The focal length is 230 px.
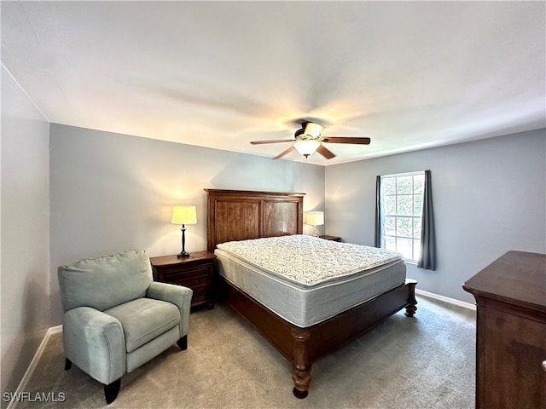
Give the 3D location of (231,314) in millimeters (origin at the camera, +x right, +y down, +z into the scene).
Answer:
(-560, 1494, 3045)

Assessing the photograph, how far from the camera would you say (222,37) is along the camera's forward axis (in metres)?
1.28

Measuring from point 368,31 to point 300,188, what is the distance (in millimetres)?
3887

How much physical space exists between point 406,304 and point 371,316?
0.85m

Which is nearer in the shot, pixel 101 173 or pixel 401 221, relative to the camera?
pixel 101 173

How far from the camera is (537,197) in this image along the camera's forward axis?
282 centimetres

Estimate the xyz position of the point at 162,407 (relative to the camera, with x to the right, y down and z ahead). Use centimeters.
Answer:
(-81, 149, 164)

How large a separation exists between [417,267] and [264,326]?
2.99 metres

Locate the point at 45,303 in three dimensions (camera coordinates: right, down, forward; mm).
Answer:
(-2499, 1092, 2475)

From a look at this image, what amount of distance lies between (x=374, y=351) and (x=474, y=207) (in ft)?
8.55

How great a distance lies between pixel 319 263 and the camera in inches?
96.9

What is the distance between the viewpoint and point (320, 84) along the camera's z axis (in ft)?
5.80

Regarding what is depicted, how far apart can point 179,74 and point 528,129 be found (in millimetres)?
4105

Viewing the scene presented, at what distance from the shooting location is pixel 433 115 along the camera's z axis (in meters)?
2.39

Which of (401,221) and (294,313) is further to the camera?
(401,221)

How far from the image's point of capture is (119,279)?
7.34 ft

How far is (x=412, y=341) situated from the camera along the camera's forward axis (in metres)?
2.47

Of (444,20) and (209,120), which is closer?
(444,20)

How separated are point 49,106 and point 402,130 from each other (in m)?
3.89

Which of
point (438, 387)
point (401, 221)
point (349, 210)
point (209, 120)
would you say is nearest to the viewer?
point (438, 387)

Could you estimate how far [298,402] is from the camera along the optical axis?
1.71 metres

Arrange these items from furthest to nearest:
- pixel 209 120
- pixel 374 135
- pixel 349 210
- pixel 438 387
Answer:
pixel 349 210
pixel 374 135
pixel 209 120
pixel 438 387

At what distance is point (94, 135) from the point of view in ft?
9.32
